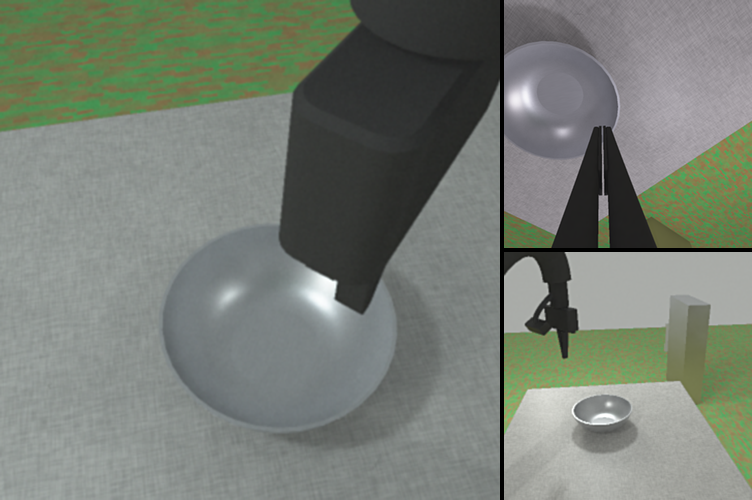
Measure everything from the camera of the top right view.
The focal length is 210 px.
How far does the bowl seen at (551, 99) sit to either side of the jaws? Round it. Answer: Left 8 centimeters
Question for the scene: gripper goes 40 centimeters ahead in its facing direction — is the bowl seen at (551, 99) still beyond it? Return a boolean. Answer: False
